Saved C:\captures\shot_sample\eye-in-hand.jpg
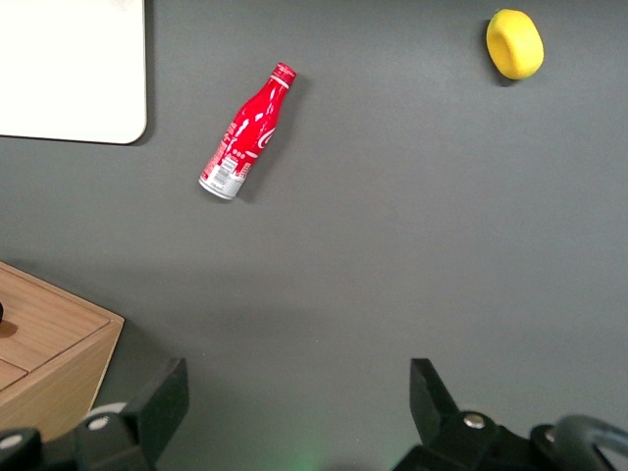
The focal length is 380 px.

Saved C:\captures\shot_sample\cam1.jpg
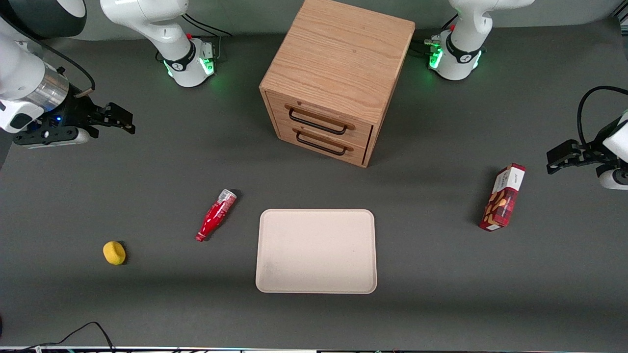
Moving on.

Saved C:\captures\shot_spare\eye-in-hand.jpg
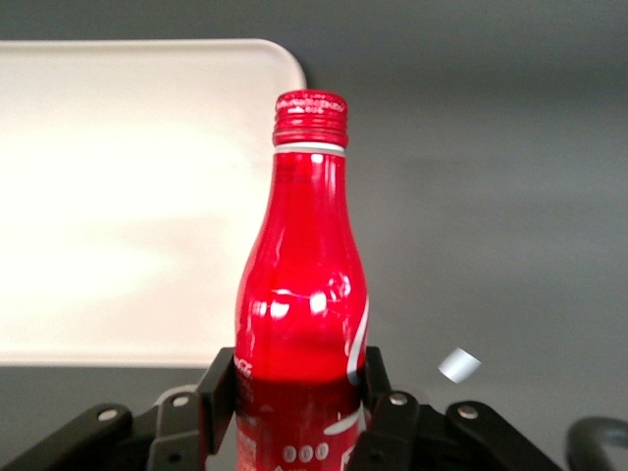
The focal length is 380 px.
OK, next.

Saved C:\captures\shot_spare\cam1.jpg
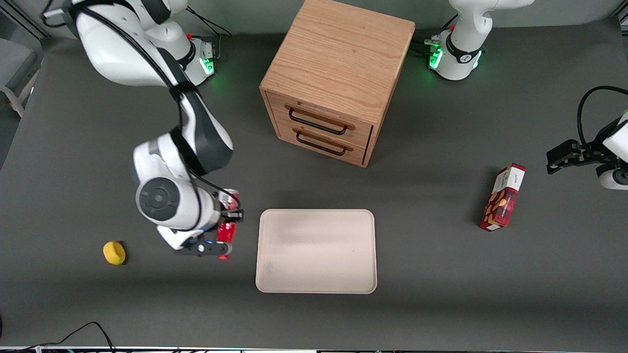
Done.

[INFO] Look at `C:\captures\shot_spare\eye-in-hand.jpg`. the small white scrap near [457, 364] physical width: 3.1 centimetres.
